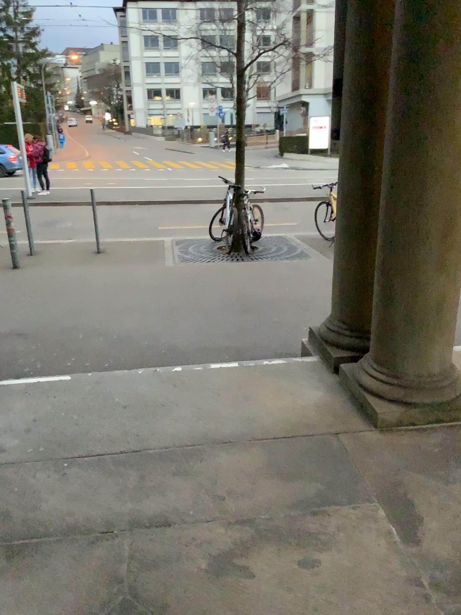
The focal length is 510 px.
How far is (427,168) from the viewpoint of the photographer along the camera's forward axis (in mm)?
2299

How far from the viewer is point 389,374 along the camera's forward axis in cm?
269

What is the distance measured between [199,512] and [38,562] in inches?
23.8

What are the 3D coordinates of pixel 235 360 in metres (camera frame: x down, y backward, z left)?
(0.46, -3.97, -0.05)

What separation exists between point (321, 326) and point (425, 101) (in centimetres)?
156

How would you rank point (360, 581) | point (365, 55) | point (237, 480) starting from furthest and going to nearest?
point (365, 55) → point (237, 480) → point (360, 581)

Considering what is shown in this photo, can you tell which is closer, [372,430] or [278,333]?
[372,430]

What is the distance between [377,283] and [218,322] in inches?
88.2

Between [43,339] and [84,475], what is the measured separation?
2291 mm

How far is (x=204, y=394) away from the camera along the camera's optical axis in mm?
2986

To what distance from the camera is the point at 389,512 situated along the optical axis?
2.00 m

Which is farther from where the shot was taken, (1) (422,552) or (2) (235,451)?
(2) (235,451)

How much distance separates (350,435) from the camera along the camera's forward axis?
2.54 meters

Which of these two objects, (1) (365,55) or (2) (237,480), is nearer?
(2) (237,480)

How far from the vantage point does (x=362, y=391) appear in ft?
8.85

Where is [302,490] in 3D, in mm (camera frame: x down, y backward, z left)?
(796, -2143, -307)

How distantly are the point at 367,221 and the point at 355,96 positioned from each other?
72 cm

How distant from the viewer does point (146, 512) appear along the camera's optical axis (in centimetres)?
203

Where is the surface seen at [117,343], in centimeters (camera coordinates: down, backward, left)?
(35, -422, 93)

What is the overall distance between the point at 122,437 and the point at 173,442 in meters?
0.26

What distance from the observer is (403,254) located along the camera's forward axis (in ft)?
8.13

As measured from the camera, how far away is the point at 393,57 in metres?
2.29

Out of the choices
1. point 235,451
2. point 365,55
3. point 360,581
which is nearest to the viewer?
point 360,581
